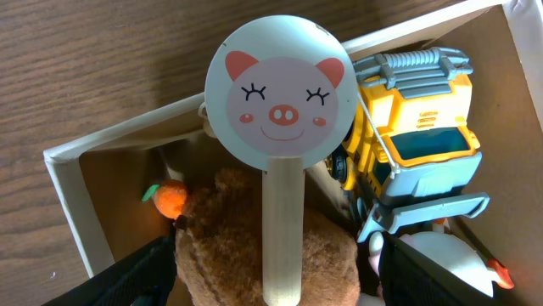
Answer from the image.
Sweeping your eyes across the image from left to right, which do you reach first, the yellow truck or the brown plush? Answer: the brown plush
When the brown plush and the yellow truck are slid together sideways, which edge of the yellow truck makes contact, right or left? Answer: left
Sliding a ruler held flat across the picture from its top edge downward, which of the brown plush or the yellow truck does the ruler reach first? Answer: the yellow truck
